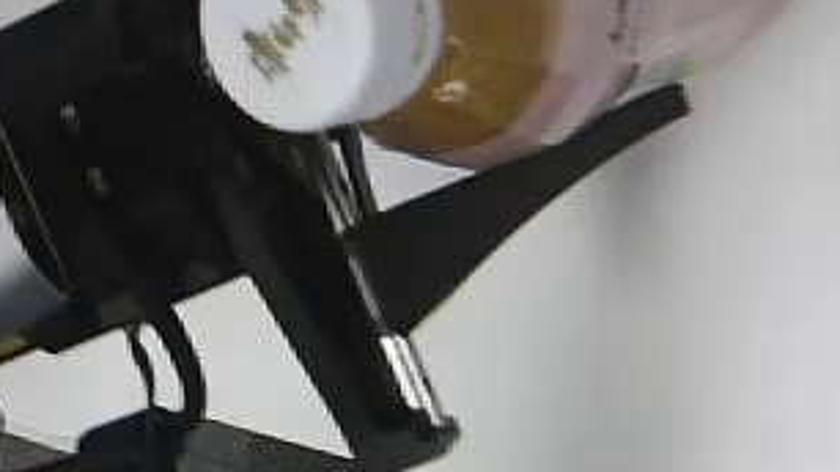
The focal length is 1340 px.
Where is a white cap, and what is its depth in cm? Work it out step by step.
Location: (319, 1)
Edge pixels: (201, 21), (440, 21)
Size in the image = 440 − 201 = 239 px
True size ≈ 3.4 cm
Distance from the camera = focal length × true size / size in the image = 1340 × 3.4 / 239 = 19.1 cm
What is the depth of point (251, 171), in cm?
26.6
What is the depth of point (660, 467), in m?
0.403
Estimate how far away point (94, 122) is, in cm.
26.3
